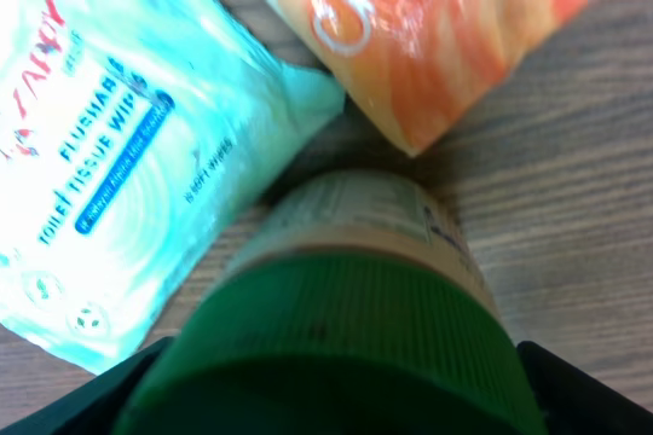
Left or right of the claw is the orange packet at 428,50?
Right.

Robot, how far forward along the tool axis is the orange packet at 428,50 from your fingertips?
Roughly 2.1 cm.

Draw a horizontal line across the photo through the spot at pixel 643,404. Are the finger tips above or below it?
Above.

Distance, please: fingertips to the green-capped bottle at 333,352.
Roughly 4.4 cm.

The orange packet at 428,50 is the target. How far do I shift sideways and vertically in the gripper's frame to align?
Right 1.7 cm / up 6.9 cm.

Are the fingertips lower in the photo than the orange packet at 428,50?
Yes.

